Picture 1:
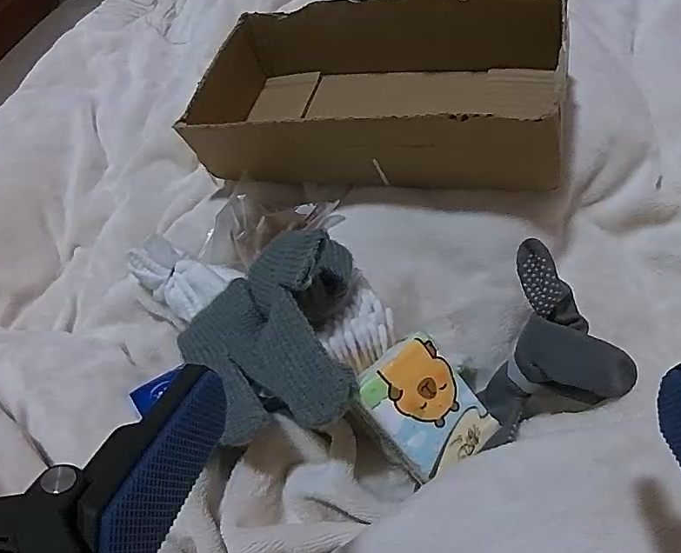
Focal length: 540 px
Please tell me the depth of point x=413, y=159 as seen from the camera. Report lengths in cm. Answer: 30.6 cm
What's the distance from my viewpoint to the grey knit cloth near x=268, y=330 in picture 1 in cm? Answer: 24.9 cm
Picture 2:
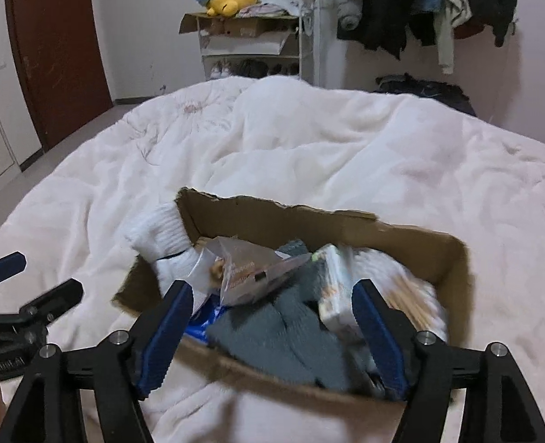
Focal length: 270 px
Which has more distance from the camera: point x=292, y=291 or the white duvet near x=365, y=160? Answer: the white duvet near x=365, y=160
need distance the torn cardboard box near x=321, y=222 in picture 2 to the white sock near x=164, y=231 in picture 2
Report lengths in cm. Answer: 12.1 cm
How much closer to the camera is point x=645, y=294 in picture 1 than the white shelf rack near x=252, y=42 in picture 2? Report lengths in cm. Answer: 118.6 cm
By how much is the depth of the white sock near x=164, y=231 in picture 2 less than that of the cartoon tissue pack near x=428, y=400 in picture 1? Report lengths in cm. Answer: 4.0 cm
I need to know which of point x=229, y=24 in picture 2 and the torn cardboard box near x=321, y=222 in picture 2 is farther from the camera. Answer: point x=229, y=24 in picture 2
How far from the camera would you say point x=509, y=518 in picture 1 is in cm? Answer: 16.0 cm
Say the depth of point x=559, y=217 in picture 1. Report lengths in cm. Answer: 31.4 cm
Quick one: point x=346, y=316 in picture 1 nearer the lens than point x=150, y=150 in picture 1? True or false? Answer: true
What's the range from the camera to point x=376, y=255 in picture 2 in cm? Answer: 18.9 cm
